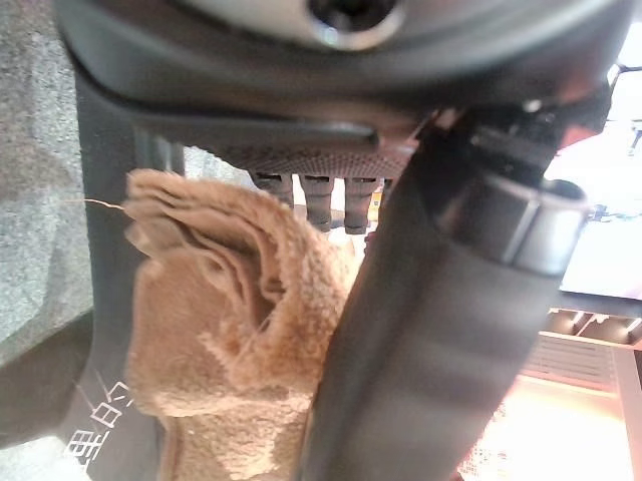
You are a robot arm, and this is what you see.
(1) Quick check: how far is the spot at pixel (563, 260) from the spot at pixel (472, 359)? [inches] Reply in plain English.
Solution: Approximately 1.0 inches.
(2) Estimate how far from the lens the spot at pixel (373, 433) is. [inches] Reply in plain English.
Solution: 2.8 inches, roughly.
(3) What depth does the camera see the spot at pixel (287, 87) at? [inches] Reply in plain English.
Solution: Roughly 2.1 inches from the viewpoint.
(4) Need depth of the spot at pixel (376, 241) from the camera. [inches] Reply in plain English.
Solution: Approximately 2.6 inches.
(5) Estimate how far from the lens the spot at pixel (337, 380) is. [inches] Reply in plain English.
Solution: About 2.9 inches from the camera.
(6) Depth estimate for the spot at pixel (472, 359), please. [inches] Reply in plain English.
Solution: I'd estimate 2.4 inches.
